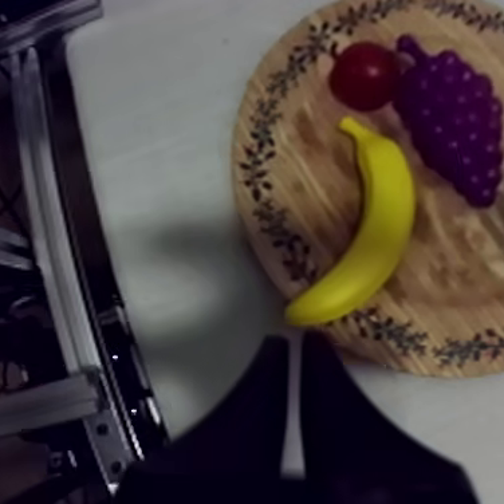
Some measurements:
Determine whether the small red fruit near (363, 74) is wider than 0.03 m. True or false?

true

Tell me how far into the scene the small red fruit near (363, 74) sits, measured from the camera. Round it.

The camera is 33 cm from the small red fruit near (363, 74).

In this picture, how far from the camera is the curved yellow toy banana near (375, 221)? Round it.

Around 31 cm.

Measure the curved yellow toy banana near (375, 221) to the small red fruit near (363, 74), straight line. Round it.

10 cm

